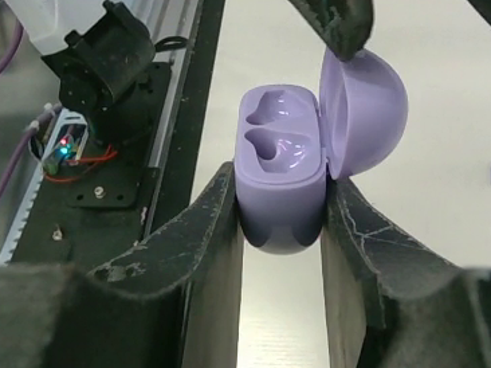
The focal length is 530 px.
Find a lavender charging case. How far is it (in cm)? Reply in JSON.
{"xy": [298, 141], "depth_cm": 12.8}
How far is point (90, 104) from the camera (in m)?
0.47
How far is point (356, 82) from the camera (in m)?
0.12
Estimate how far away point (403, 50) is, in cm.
62.5
